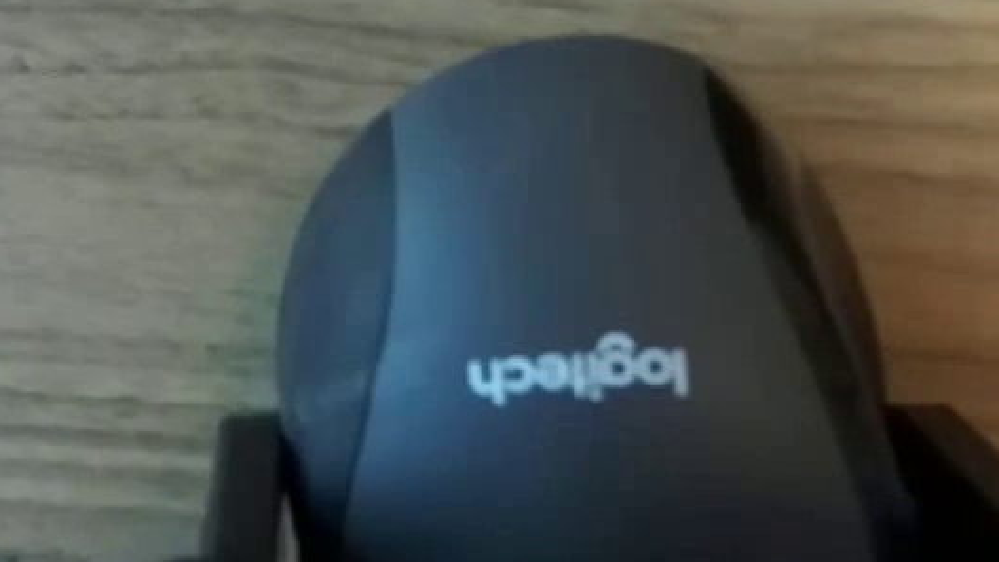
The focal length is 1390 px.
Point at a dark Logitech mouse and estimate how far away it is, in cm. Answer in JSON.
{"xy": [603, 517], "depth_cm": 13.0}
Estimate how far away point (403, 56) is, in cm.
17.2
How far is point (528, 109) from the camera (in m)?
0.146
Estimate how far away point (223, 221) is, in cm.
17.9
